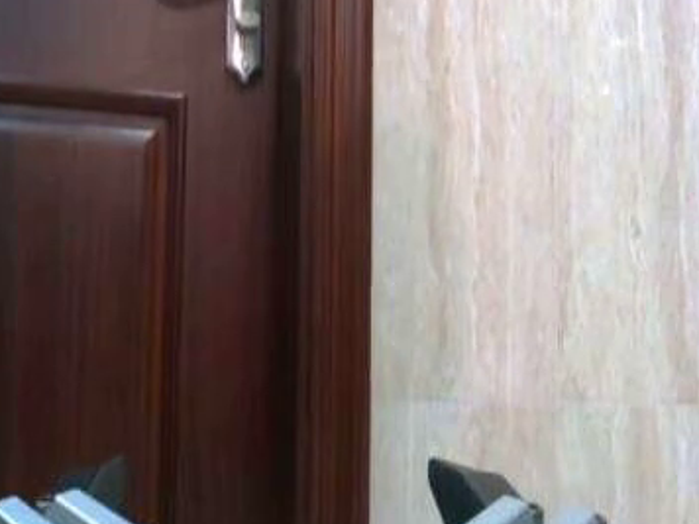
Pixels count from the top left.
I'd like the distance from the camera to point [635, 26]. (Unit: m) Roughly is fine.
0.85 m.
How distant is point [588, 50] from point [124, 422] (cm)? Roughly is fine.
65 cm.
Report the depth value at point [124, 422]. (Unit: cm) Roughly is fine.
70 cm.
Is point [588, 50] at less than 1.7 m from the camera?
Yes.
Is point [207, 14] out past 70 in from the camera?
No.
